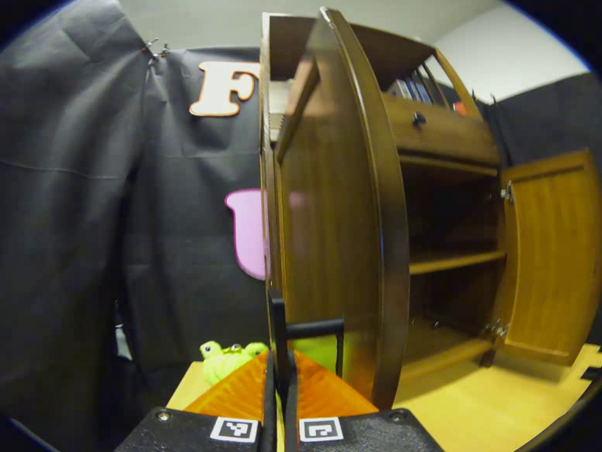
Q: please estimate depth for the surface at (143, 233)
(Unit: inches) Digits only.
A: 22.0
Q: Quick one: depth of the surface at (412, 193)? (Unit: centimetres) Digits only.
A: 73.8
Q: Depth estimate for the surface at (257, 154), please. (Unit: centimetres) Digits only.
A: 75.0
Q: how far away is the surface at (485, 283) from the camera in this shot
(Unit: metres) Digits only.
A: 0.524
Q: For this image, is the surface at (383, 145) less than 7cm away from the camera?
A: No.
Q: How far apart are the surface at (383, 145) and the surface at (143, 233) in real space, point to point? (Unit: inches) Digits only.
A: 24.9
